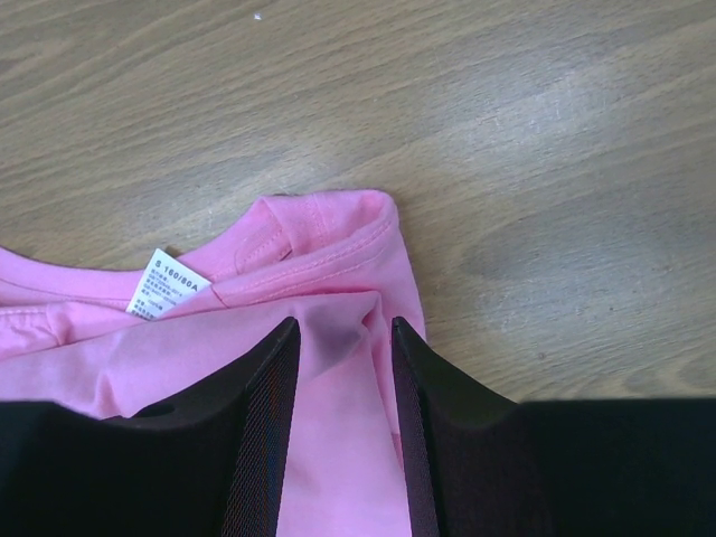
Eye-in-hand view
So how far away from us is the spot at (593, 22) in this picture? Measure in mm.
160 millimetres
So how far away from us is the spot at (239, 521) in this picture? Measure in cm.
8.0 centimetres
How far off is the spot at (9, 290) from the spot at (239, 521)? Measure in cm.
20.4 centimetres
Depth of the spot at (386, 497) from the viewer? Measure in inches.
7.6 inches
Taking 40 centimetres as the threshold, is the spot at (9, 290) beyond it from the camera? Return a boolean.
false
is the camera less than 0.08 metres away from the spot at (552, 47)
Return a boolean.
false
